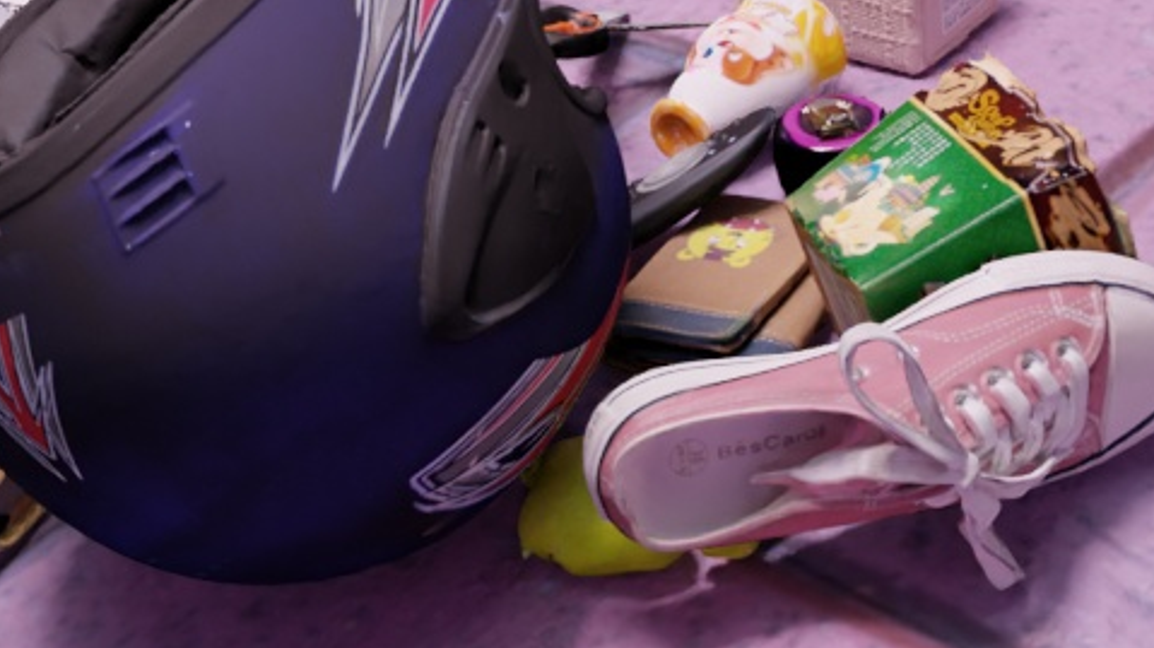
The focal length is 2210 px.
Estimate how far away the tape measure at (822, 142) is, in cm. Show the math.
Edge pixels: (779, 184), (879, 105)
Actual size ~ 5.9 cm
Apparent size = sqrt((879 - 779)**2 + (184 - 105)**2) = 127 px
Distance = focal length * actual size / apparent size = 2210 * 5.9 / 127 = 102.7 cm
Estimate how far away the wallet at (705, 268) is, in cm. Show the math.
Edge pixels: (617, 317), (827, 316)
Actual size ~ 9.0 cm
Apparent size = sqrt((827 - 617)**2 + (317 - 316)**2) = 210 px
Distance = focal length * actual size / apparent size = 2210 * 9.0 / 210 = 94.7 cm
